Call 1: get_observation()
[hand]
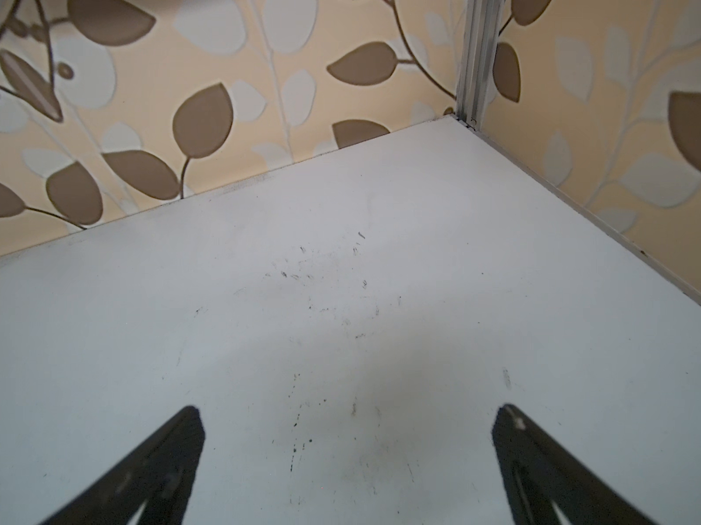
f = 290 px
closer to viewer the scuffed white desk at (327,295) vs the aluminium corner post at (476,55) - The scuffed white desk
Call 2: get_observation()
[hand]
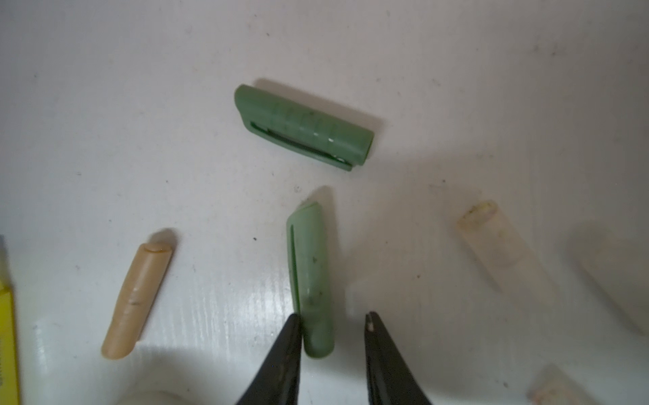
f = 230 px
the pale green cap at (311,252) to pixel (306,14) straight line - 0.092 m
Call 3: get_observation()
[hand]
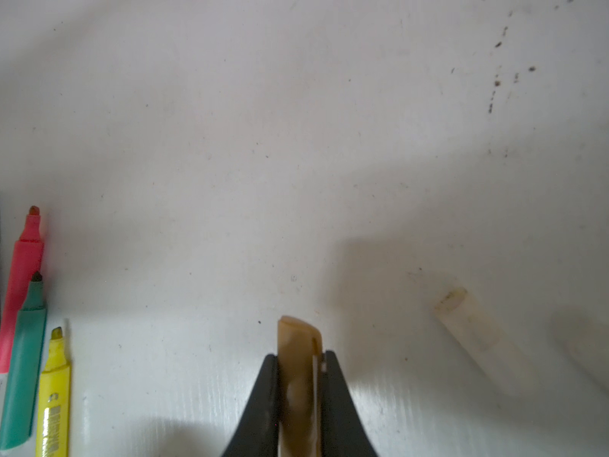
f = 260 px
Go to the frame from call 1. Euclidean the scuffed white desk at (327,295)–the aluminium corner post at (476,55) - 0.424 m
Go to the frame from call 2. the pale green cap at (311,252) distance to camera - 0.092 m
